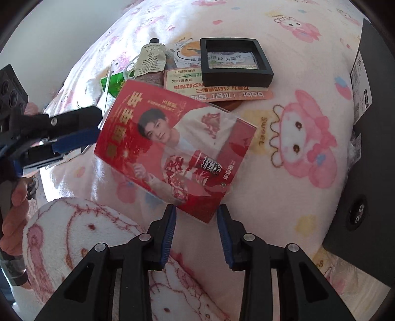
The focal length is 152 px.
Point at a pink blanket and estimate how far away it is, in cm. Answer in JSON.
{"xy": [296, 197], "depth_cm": 10.0}
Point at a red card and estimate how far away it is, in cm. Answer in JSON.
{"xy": [173, 148], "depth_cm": 11.4}
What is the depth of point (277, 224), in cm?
10.1
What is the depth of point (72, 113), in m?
0.076
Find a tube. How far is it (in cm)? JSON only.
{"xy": [149, 60], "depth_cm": 13.7}
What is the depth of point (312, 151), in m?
0.101
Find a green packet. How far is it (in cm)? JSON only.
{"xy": [115, 83], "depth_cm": 19.8}
